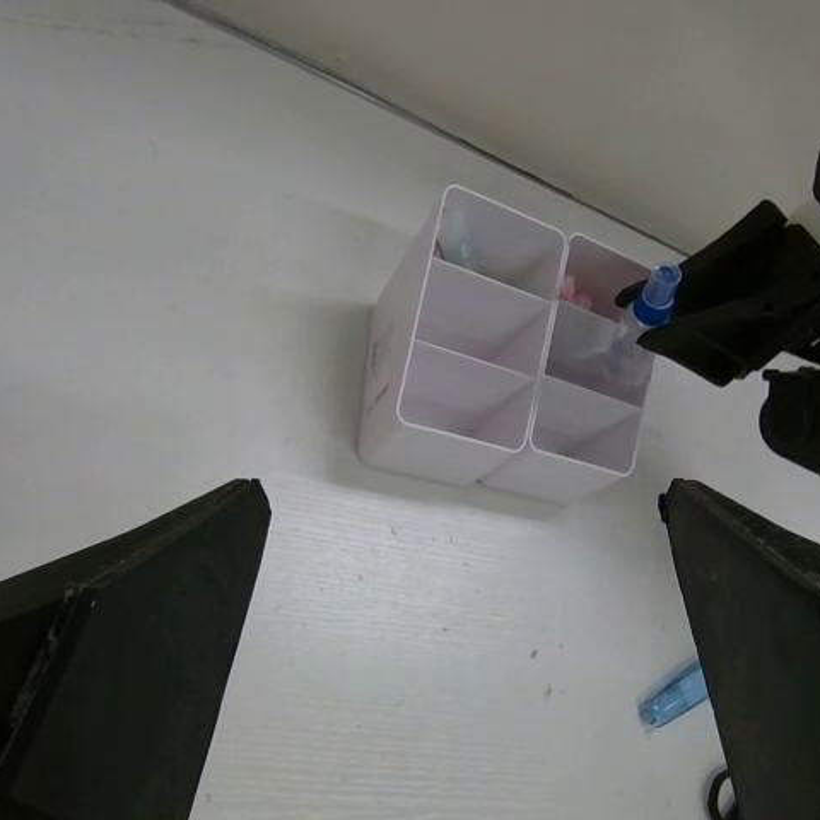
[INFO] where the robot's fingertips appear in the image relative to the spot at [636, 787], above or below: above
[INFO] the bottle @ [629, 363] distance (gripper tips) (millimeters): 381
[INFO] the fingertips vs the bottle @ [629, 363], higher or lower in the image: lower
